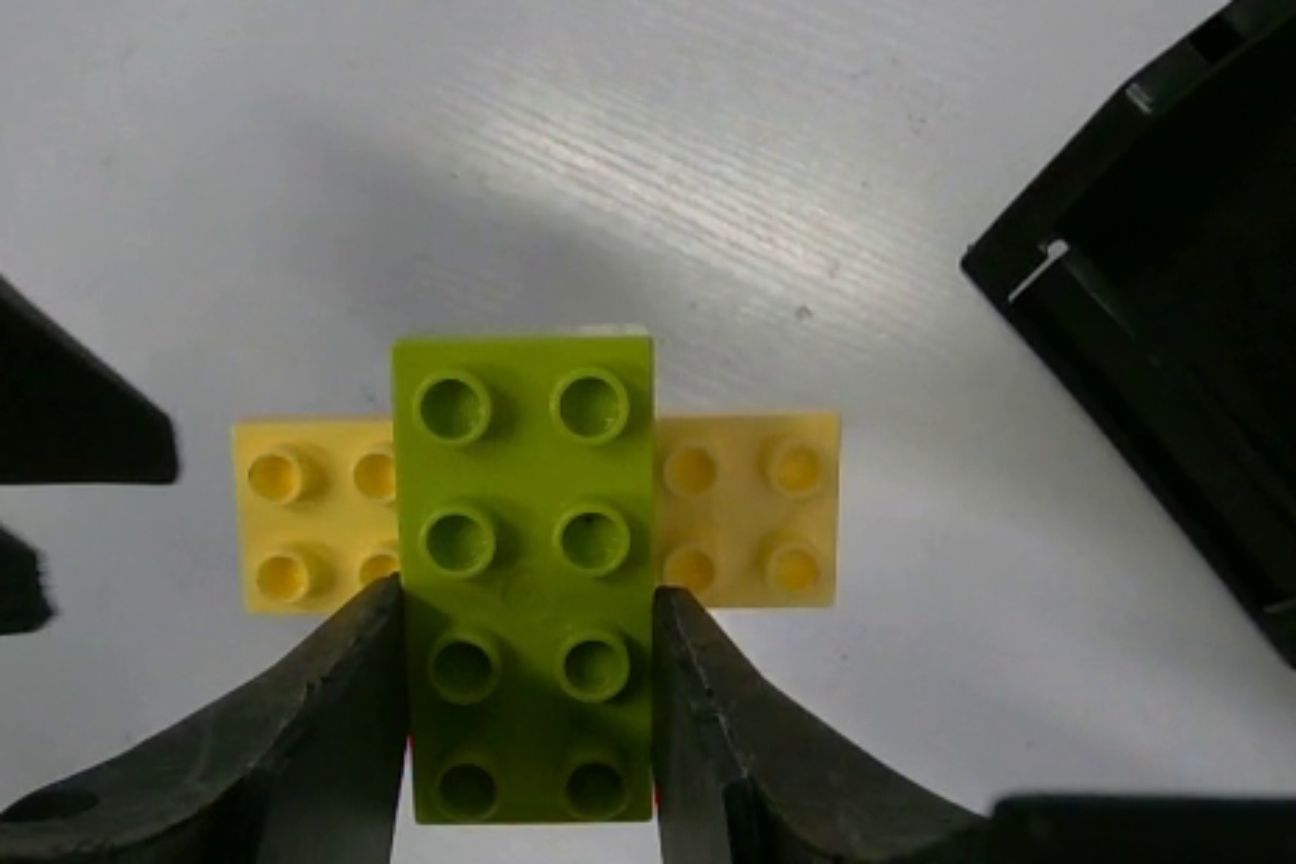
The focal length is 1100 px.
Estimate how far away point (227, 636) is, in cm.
37.9
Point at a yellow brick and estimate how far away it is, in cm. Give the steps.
Location: (745, 480)
Opposite edges: (746, 416), (746, 606)
Apparent span = 606 − 416 = 190 px
Real span ≈ 2.9 cm
Depth = focal length × real span ÷ apparent span = 1100 × 2.9 ÷ 190 = 16.8 cm
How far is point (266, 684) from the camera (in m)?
0.106
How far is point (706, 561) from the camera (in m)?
0.166
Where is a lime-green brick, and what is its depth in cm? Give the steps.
Location: (522, 436)
Opposite edges: (523, 338), (523, 820)
Apparent span = 820 − 338 = 482 px
Real span ≈ 6.4 cm
Depth = focal length × real span ÷ apparent span = 1100 × 6.4 ÷ 482 = 14.6 cm
